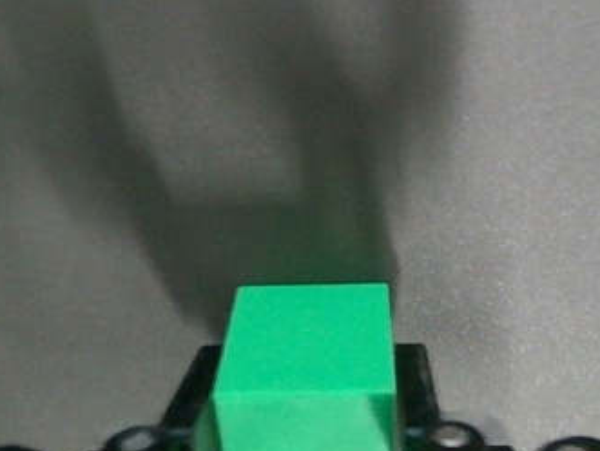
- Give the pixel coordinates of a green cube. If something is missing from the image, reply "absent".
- column 303, row 388
